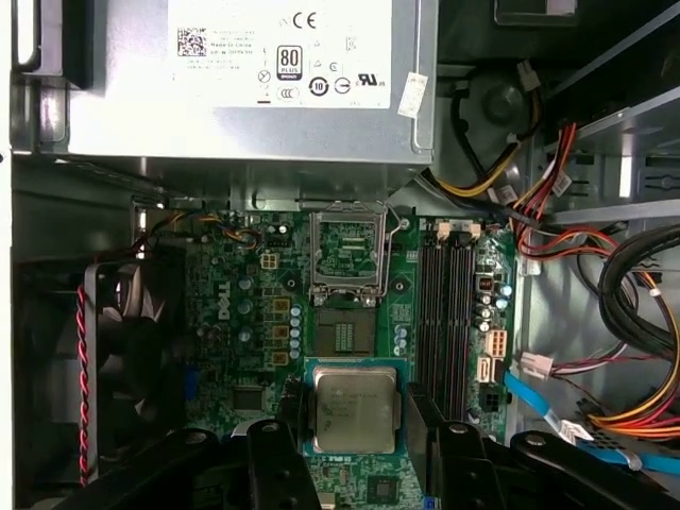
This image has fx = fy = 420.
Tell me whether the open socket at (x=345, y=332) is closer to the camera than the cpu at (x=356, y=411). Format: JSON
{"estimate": false}

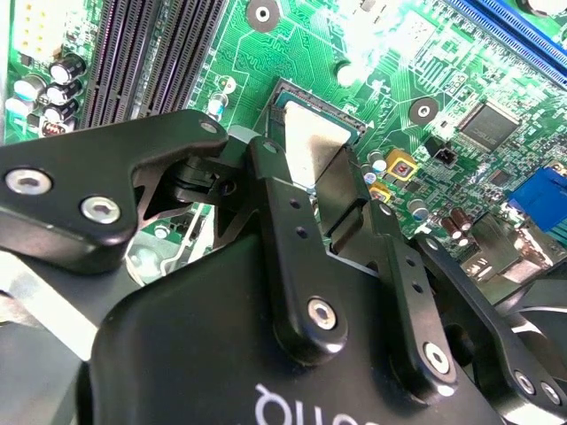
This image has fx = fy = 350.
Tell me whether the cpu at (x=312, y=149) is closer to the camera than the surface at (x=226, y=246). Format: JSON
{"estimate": false}

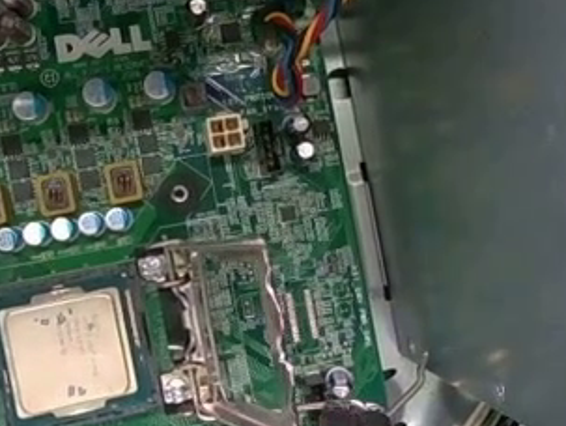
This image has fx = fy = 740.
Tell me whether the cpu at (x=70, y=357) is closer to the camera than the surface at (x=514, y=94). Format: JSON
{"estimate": false}

